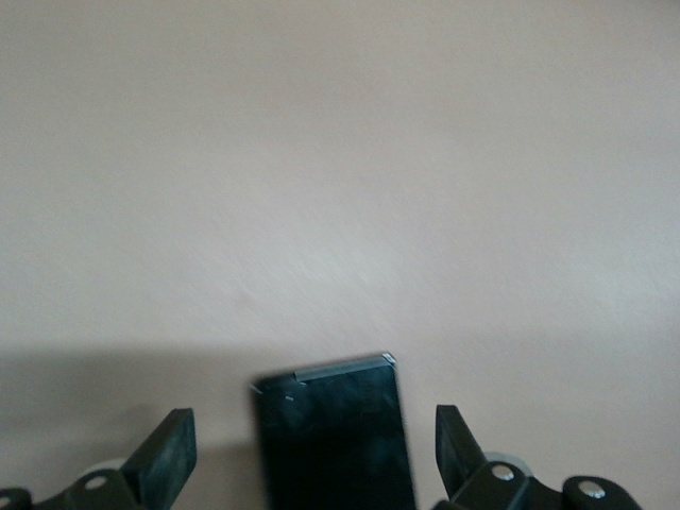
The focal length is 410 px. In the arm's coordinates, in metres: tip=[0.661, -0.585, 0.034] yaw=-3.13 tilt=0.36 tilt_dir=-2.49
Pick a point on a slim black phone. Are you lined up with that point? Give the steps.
Slim black phone: pixel (329, 419)
Spot straight below the gripper: (300, 397)
Gap right in the picture ≈ 0.015 m
Gap up in the picture ≈ -0.012 m
Picture right, in the arm's axes = (cos(yaw), sin(yaw)) = (cos(-3.13), sin(-3.13)) = (-1.000, -0.012)
Picture up, in the arm's axes = (-sin(yaw), cos(yaw)) = (0.012, -1.000)
Move = gap right × picture right + gap up × picture up = 0.015 × (-1.000, -0.012) + (-0.012) × (0.012, -1.000) = (-0.015, 0.012) m
Goal = tip + move = (0.661, -0.585) + (-0.015, 0.012) = (0.646, -0.573) m
Distance to move = √((-0.015)² + 0.012²) = 0.019 m
Lined up (within 0.02 m)? 0.019 < 0.02, so yes
